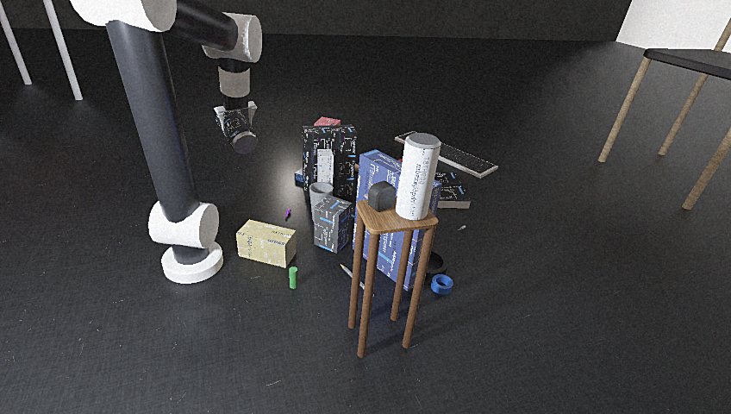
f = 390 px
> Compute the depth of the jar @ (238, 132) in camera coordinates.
1071 mm.
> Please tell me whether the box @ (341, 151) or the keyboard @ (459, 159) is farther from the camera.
The keyboard.
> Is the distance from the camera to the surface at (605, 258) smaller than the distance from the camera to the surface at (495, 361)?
Nope.
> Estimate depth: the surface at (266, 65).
2613 mm.
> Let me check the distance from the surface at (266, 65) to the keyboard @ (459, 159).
1667 mm.
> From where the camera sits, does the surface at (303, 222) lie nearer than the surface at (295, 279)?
Nope.
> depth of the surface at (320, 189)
1137 mm.
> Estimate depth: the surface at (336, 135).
1161 mm.
